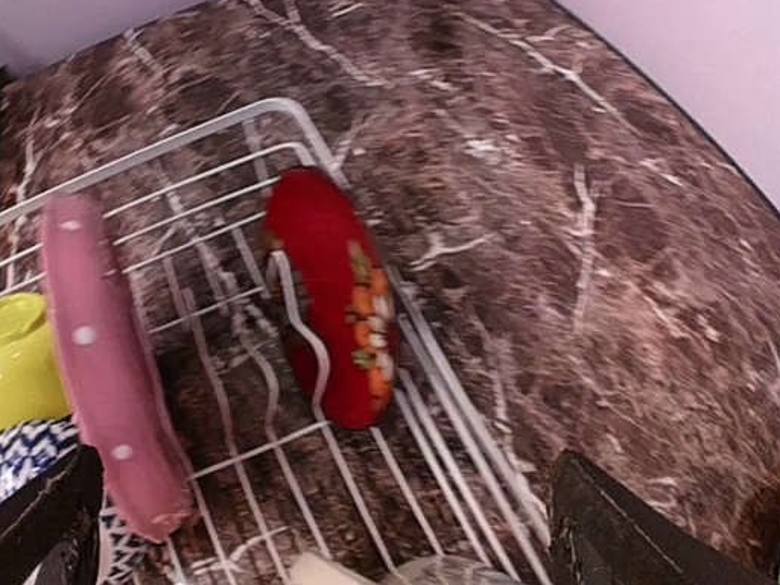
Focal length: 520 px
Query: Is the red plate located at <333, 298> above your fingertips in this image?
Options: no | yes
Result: yes
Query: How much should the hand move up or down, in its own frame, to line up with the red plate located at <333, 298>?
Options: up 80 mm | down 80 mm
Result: down 80 mm
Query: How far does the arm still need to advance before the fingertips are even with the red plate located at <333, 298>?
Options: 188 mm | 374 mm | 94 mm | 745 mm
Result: 188 mm
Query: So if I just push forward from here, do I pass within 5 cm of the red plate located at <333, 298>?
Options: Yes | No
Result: No
